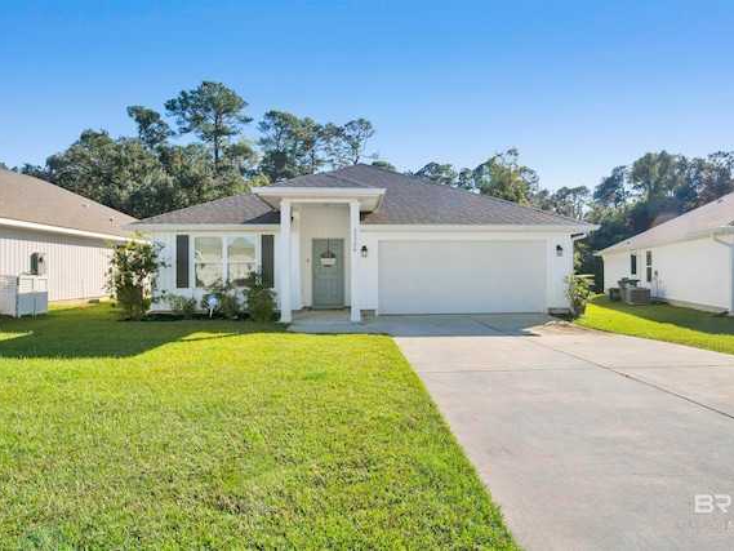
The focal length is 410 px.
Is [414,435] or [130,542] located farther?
[414,435]

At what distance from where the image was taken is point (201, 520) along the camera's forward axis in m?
2.29

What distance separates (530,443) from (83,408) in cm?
420

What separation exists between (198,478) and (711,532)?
309 centimetres

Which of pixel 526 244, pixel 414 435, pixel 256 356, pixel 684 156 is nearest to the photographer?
pixel 414 435

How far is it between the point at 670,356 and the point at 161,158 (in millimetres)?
35830

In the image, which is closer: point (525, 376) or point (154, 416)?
point (154, 416)

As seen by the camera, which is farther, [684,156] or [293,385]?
[684,156]

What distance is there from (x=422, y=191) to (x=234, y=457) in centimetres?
1245

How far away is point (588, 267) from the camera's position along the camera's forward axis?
25.6 meters

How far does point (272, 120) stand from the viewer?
1581 inches

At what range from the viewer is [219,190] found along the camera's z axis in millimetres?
27698

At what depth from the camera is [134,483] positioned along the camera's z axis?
2.68 m

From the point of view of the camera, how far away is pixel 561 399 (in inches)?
177

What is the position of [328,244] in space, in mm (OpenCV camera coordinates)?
(-1231, -982, 12876)

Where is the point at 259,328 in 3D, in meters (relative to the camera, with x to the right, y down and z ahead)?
(-2.47, 1.22, 9.37)

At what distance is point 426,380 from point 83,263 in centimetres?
1556

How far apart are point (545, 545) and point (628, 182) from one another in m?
54.8

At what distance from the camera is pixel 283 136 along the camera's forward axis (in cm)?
4048

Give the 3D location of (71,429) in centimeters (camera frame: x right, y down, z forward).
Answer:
(-255, 133, 351)

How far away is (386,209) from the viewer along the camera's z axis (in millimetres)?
12733

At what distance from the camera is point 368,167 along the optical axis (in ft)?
51.9

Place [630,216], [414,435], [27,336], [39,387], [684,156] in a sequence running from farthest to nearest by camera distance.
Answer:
[684,156], [630,216], [27,336], [39,387], [414,435]
